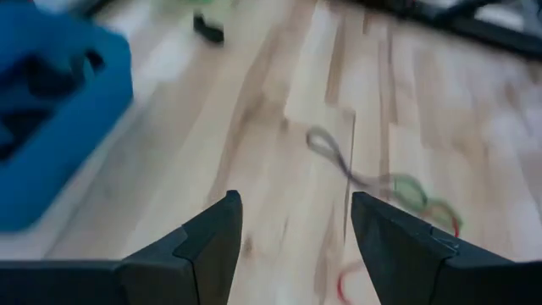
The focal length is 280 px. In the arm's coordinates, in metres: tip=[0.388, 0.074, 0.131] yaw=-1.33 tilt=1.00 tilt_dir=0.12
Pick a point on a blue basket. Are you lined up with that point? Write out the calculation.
Blue basket: at (51, 127)
Going straight down, the gripper lands at: (256, 280)
Error right in the picture: about -0.154 m
Error up in the picture: about 0.078 m
Picture right, in the arm's axes = (cos(yaw), sin(yaw)) = (cos(-1.33), sin(-1.33)) = (0.238, -0.971)
Picture up, in the arm's axes = (-sin(yaw), cos(yaw)) = (0.971, 0.238)
Move = error right * picture right + error up * picture up = -0.154 * (0.238, -0.971) + 0.078 * (0.971, 0.238) = (0.039, 0.168) m
Goal = tip + move = (0.388, 0.074) + (0.039, 0.168) = (0.427, 0.242) m
Distance to move = sqrt(0.039^2 + 0.168^2) = 0.172 m
Lined up (within 0.02 m)? 0.172 >= 0.02, so no
